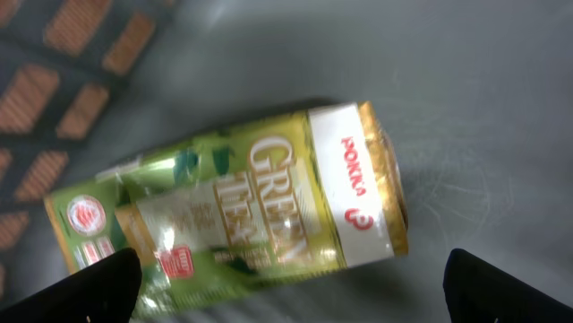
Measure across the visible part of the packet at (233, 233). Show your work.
Real size ≈ 6.7 cm
Edge pixels: (207, 133), (249, 292)
Size in pixels = √((249 − 207)² + (292 − 133)²) = 164 px
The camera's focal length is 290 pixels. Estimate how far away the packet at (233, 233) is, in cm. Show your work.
Depth = focal length × real size ÷ size in pixels = 290 × 6.7 ÷ 164 = 11.8 cm
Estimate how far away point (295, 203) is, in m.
0.10
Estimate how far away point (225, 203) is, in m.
0.11
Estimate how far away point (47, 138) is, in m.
0.13
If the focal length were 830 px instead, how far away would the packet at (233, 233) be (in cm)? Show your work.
Depth = focal length × real size ÷ size in pixels = 830 × 6.7 ÷ 164 = 33.9 cm
